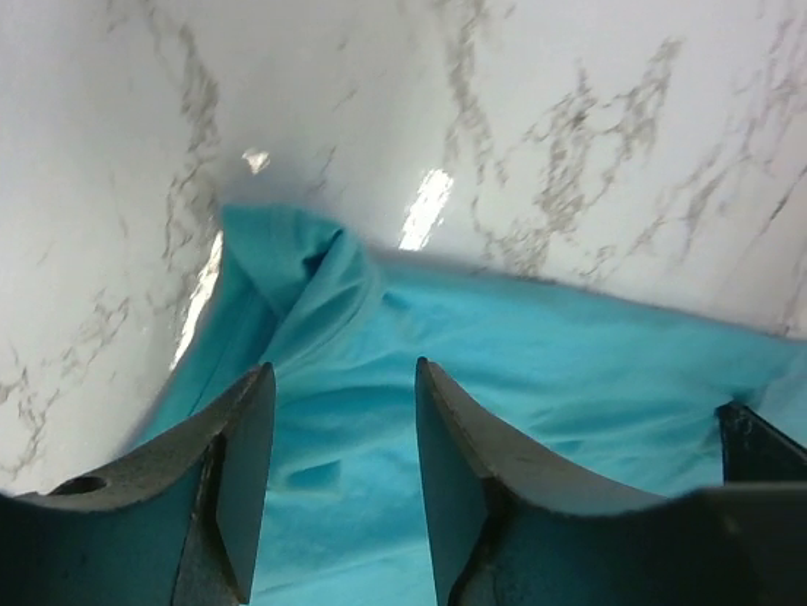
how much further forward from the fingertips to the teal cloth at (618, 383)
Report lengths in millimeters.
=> 99
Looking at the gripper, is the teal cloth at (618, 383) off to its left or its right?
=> right
